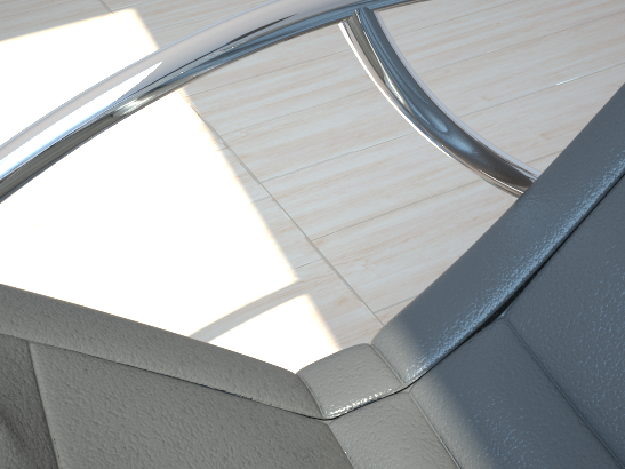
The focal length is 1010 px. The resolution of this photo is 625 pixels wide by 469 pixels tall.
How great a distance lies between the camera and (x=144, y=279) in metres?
1.72

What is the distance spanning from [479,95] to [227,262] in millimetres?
728

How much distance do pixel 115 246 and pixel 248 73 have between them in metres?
0.74

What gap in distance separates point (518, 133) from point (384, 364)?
3.94 ft

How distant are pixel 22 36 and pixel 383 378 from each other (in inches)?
91.2

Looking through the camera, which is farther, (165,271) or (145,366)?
(165,271)

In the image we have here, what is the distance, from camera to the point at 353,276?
5.35ft

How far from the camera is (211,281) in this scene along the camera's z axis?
168 cm

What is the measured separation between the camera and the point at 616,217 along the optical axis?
80 cm

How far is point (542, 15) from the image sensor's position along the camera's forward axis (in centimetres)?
247

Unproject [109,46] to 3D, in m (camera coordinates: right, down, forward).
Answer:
(-0.53, -0.49, 2.72)

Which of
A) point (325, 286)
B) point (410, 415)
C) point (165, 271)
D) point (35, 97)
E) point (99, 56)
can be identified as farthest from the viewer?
point (99, 56)

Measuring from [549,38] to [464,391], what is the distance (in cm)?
171

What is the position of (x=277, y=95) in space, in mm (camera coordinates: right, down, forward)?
(-78, -312, 2286)

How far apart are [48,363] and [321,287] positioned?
96 cm

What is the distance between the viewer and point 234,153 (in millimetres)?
2068

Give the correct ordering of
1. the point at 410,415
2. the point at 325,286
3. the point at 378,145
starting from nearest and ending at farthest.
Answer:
1. the point at 410,415
2. the point at 325,286
3. the point at 378,145

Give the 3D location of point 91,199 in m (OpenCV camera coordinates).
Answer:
(-0.42, -0.07, 1.99)

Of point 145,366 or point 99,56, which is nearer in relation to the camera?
point 145,366

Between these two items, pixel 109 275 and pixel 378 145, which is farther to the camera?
pixel 378 145

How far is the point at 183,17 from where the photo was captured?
283 cm

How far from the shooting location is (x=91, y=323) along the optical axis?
744mm

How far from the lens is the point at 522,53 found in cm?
229
